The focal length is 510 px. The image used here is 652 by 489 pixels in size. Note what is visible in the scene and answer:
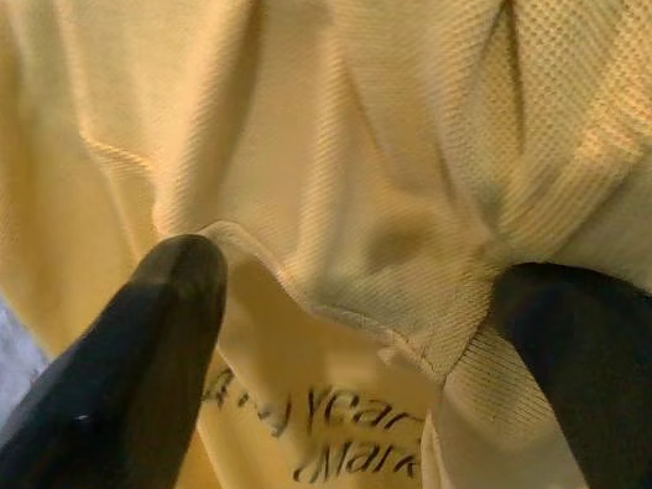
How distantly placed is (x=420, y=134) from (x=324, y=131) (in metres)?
0.018

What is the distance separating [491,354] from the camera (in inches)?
4.10

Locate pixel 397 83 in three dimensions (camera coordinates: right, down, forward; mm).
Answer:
(11, -25, 77)

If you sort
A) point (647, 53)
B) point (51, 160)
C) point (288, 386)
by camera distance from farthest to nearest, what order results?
point (288, 386), point (51, 160), point (647, 53)

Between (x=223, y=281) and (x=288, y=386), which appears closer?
(x=223, y=281)

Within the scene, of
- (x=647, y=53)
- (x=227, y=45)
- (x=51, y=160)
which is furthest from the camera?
(x=51, y=160)

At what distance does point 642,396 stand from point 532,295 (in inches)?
1.13

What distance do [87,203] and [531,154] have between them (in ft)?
0.411

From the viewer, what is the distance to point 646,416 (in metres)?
0.064

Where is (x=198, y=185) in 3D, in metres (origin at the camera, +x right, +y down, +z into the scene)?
(-0.027, -0.013, 0.107)

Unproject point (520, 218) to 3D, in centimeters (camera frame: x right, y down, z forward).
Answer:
(3.2, -0.4, 8.0)

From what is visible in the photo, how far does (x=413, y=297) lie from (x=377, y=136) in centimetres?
3.7

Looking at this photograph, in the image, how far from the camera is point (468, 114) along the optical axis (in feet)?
0.242

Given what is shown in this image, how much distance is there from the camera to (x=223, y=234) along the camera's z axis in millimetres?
115

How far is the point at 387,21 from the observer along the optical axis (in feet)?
0.236

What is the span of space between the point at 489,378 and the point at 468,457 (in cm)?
2.9

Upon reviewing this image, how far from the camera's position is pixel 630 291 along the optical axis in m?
0.081

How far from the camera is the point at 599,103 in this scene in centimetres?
6.9

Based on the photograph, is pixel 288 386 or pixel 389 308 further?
pixel 288 386

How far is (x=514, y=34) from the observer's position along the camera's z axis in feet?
0.228

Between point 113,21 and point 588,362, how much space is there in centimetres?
11.8

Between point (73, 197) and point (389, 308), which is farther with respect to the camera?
point (73, 197)

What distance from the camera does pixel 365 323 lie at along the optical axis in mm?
111
